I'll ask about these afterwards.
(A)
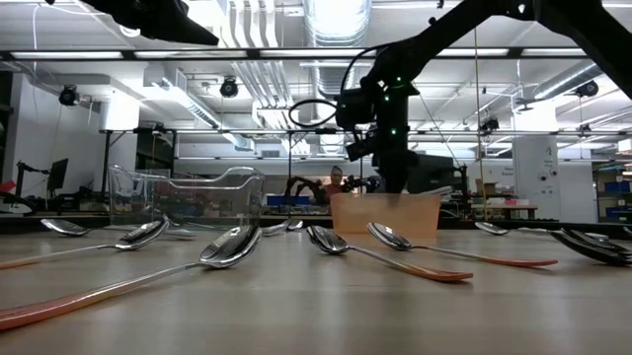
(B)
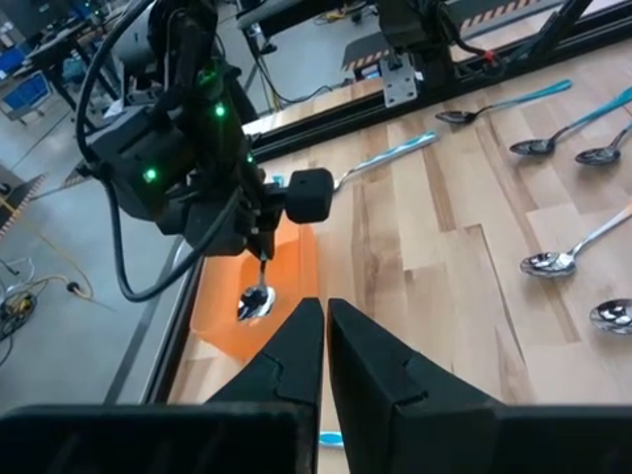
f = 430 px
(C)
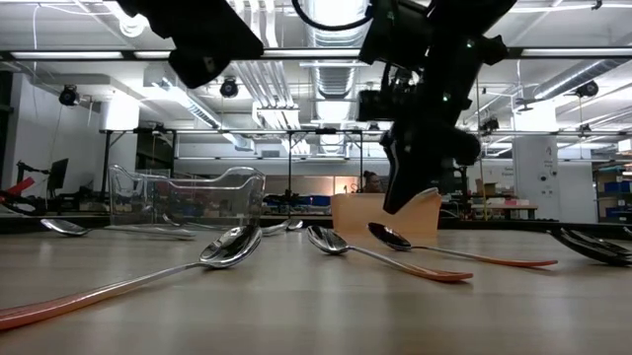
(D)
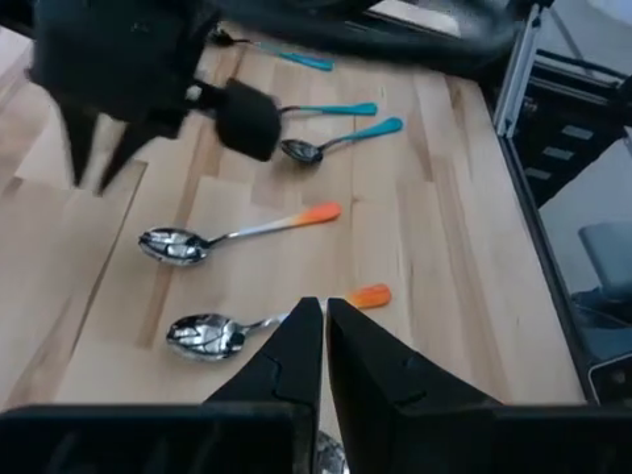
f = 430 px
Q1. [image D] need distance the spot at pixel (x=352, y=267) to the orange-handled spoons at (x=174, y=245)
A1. That's roughly 14 centimetres.

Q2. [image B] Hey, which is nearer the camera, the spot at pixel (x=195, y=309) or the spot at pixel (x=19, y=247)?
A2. That's the spot at pixel (x=195, y=309).

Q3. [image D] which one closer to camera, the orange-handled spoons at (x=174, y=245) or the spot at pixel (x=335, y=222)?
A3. I'd say the orange-handled spoons at (x=174, y=245).

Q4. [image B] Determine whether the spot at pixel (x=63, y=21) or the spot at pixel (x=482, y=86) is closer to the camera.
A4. Looks like the spot at pixel (x=482, y=86).

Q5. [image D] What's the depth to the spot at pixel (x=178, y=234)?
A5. Looks like 29 centimetres.

